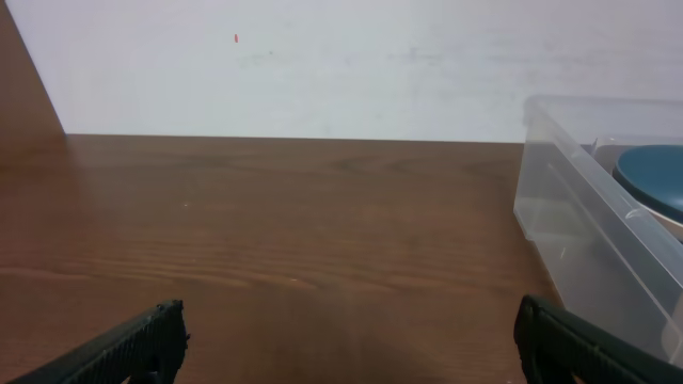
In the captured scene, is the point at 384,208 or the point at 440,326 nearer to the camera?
the point at 440,326

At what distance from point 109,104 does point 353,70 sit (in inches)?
16.90

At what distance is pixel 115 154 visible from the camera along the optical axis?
0.564 m

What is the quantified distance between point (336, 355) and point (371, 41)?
43.9 centimetres

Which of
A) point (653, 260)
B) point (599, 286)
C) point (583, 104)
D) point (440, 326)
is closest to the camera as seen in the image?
point (653, 260)

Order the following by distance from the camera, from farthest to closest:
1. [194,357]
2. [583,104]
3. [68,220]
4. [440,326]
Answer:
[68,220] → [583,104] → [440,326] → [194,357]

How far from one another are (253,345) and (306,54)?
427mm

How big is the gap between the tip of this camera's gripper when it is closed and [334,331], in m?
0.204

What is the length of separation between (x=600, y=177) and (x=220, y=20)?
0.520 meters

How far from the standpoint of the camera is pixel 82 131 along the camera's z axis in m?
0.631

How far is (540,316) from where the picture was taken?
0.273 ft

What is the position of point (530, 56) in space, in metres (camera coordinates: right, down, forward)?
(0.283, -0.207, 0.520)

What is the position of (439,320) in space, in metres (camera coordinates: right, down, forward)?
(0.081, 0.109, 0.294)

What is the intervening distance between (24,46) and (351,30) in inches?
20.61

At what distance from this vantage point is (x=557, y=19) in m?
0.492

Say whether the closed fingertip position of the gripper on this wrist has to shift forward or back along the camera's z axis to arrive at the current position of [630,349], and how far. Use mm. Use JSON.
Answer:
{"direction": "back", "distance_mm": 32}

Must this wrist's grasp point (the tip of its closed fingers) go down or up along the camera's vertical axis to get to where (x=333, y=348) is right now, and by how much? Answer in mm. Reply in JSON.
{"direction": "down", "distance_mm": 88}

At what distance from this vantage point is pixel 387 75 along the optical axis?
1.795 feet

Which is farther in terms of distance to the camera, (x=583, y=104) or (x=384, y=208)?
(x=384, y=208)

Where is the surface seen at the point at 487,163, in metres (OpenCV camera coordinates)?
(0.225, -0.046, 0.544)

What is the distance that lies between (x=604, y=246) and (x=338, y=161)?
379 mm

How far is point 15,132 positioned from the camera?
0.549 metres

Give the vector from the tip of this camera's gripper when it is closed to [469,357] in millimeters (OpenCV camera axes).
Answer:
(97, 93, 169)

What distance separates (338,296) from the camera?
316 mm

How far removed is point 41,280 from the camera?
0.328 metres

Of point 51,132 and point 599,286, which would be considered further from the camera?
point 51,132

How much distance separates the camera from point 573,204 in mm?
270
